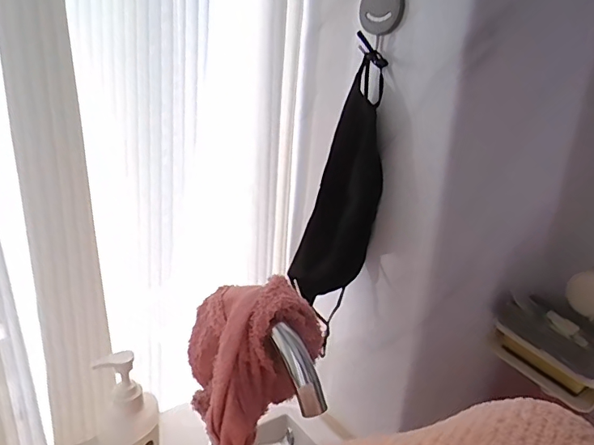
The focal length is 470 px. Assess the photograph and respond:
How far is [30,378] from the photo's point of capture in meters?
0.56

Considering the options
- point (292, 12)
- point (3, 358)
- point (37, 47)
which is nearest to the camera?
point (37, 47)

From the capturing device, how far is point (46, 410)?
1.918 ft

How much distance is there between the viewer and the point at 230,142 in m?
0.65

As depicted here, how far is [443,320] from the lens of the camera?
0.75 metres

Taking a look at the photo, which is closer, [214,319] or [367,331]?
[214,319]

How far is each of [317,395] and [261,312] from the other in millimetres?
84

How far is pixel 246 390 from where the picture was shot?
0.44 metres

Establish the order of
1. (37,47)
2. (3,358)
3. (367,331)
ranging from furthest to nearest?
(367,331), (3,358), (37,47)

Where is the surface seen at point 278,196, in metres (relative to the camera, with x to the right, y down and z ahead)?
(-0.026, -0.037, 0.668)

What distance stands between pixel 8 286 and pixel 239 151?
1.032ft

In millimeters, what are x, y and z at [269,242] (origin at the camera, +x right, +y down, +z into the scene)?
(-39, 28, 677)

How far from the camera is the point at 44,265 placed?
0.51 m

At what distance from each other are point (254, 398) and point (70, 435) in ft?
1.06

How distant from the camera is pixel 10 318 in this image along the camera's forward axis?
0.52 m

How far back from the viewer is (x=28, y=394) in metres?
0.56

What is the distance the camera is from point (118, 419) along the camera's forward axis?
19.13 inches

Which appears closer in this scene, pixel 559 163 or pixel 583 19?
pixel 583 19

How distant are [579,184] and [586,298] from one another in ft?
0.81

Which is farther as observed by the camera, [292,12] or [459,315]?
[459,315]

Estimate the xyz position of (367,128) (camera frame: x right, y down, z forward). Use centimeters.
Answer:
(7.6, -10.2, 51.0)

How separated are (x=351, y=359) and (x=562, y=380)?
25.9 cm

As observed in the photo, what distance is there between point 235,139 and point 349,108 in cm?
18.5
